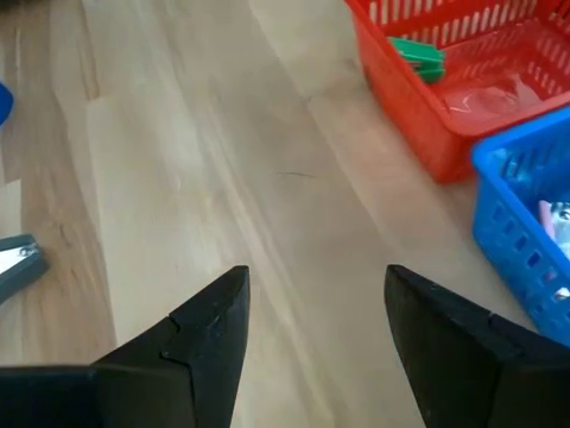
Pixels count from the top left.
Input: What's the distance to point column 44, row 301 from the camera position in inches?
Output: 7.4 inches
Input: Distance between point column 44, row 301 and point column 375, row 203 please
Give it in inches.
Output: 6.8 inches
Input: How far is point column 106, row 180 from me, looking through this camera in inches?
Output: 8.8 inches
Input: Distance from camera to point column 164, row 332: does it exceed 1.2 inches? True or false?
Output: true
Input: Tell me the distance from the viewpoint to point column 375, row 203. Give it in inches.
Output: 7.8 inches
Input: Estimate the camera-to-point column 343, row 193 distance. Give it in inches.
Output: 8.0 inches
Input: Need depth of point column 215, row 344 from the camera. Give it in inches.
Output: 2.8 inches
